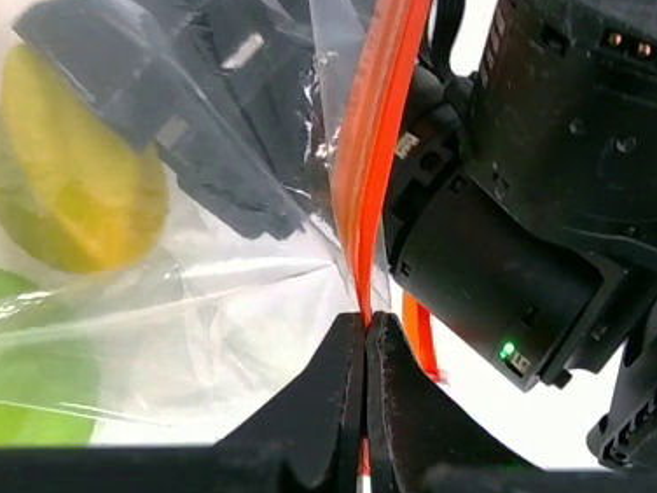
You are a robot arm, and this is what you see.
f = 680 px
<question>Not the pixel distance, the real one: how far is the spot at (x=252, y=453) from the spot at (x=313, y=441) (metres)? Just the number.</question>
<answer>0.048</answer>
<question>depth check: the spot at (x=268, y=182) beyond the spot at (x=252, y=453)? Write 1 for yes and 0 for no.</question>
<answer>1</answer>
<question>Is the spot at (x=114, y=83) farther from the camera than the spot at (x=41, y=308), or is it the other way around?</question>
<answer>spot at (x=41, y=308)</answer>
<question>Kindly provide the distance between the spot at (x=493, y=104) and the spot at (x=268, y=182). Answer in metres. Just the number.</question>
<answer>0.091</answer>
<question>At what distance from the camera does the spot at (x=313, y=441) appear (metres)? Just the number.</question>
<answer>0.082</answer>
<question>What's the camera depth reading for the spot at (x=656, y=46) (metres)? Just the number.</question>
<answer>0.107</answer>
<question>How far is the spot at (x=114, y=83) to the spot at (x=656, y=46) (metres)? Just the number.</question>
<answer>0.158</answer>
